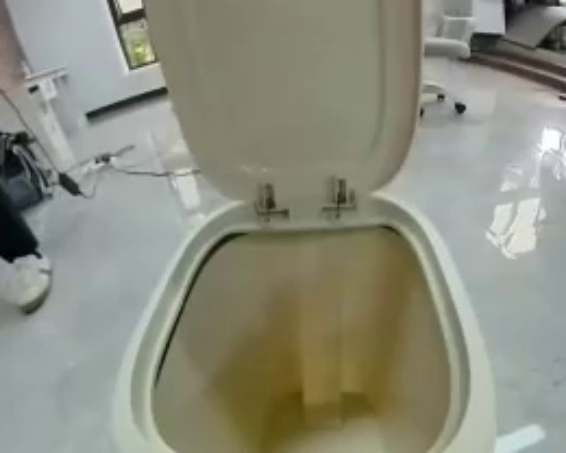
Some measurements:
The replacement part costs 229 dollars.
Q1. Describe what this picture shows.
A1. A pale toilet-like fixture with its lid raised and a yellowish-brown interior stands on a glossy grey floor, with a person's shoe and cables to the left and a wheeled chair behind.

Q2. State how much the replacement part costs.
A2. The replacement part costs 229 dollars.

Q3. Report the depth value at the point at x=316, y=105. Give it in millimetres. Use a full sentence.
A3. Seen from the camera, the point at x=316, y=105 lies at a depth of 271 mm.

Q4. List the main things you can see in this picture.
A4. Toilet-like fixture, raised lid, hinges, shoe, cables, wheeled chair, window, shiny floor

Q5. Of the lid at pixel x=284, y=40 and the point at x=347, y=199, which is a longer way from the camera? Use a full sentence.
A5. Looking at the lid at pixel x=284, y=40 and the point at x=347, y=199, the one further back is the point at x=347, y=199.

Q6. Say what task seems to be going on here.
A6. The camera seems to be held over an open toilet-like fixture, perhaps to inspect or clean it, but no clear action is visible.

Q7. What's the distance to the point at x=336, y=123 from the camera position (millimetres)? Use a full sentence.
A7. The image puts the point at x=336, y=123 at a depth of 278 mm.

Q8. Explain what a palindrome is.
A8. A palindrome is a word or phrase that reads the same forwards and backwards, such as "level".

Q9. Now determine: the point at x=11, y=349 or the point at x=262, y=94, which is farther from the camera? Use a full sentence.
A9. From the camera's viewpoint, the farther of the point at x=11, y=349 and the point at x=262, y=94 is the point at x=11, y=349.

